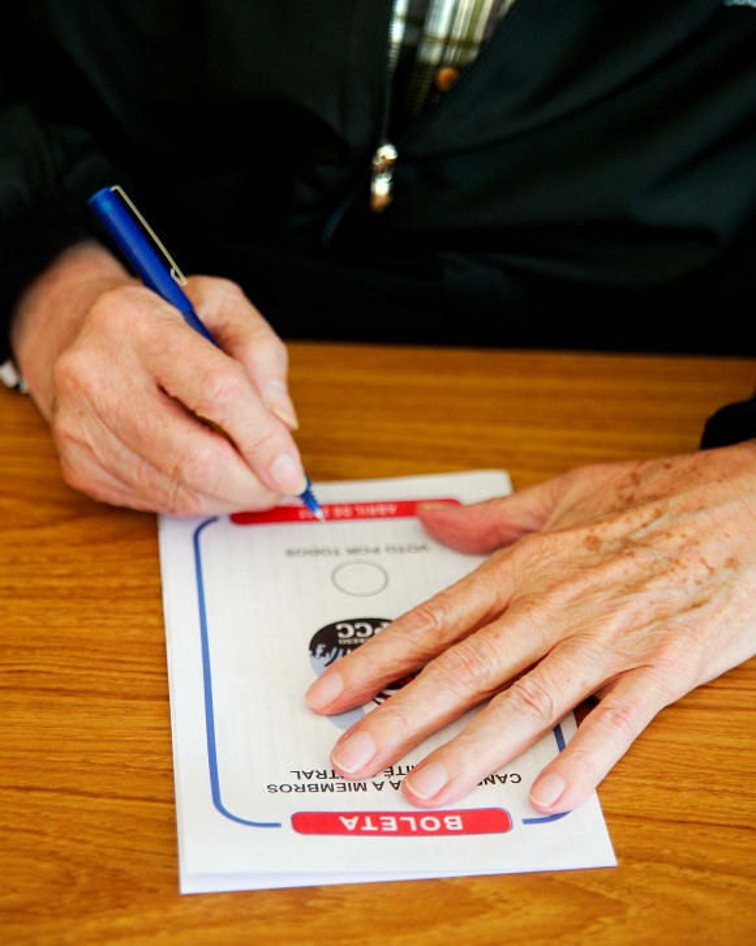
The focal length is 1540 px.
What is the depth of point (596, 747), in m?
0.43
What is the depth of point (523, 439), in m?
0.56
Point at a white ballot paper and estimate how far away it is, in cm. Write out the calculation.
Pixel: (269, 726)
Edges: (237, 514), (413, 874)
Size in the image = √((413 − 237)² + (874 − 514)²) = 401 px
Real size ≈ 11.6 cm
Distance = focal length × real size / size in the image = 1540 × 11.6 / 401 = 44.5 cm
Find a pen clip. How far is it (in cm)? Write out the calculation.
Pixel: (153, 235)
Edges: (116, 184), (185, 285)
Size in the image = √((185 − 116)² + (285 − 184)²) = 122 px
Real size ≈ 4.1 cm
Distance = focal length × real size / size in the image = 1540 × 4.1 / 122 = 51.8 cm
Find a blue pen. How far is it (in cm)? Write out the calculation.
Pixel: (159, 274)
Edges: (102, 191), (323, 519)
Size in the image = √((323 − 102)² + (519 − 191)²) = 396 px
Real size ≈ 12.8 cm
Distance = focal length × real size / size in the image = 1540 × 12.8 / 396 = 49.8 cm
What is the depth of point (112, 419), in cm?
50.0
